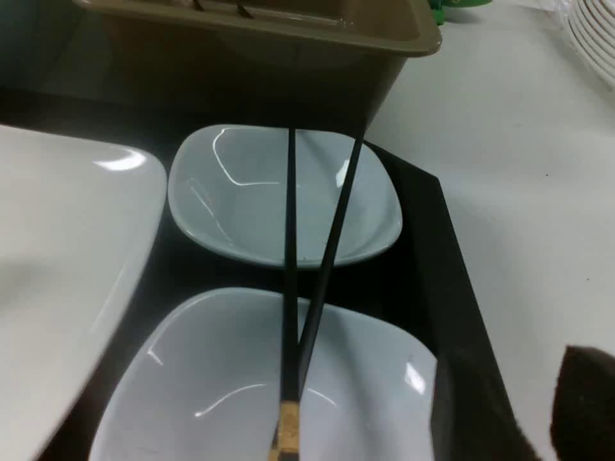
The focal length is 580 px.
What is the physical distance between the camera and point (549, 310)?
1.081 ft

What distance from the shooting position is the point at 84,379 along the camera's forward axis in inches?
9.34

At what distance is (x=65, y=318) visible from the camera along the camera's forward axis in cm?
26.7

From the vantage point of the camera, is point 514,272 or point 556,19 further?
point 556,19

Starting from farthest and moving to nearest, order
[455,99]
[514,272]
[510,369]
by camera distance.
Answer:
[455,99] → [514,272] → [510,369]

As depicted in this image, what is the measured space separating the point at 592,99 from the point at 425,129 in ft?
0.658

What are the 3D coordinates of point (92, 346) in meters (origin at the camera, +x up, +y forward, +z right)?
(-0.051, 0.257, -0.095)

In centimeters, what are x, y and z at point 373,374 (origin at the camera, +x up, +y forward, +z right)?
(-6.5, 26.0, 3.0)

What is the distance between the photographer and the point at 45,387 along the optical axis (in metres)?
0.239

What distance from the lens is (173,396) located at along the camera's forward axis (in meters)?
0.244

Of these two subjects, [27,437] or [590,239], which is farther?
[590,239]

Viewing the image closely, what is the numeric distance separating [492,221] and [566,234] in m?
0.050

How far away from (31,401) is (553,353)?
9.84 inches

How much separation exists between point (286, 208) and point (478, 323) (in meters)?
0.137

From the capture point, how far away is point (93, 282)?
0.939ft

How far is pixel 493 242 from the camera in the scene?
1.213 ft

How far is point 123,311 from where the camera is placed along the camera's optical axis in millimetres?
273

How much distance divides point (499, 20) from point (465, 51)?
0.423 ft

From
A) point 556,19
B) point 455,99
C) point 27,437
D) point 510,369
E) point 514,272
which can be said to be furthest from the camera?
point 556,19

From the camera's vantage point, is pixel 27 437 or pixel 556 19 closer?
pixel 27 437

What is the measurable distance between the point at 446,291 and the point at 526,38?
492 mm

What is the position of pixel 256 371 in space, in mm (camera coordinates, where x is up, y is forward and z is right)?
(-63, 260, -23)

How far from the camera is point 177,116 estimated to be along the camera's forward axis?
39.6 centimetres
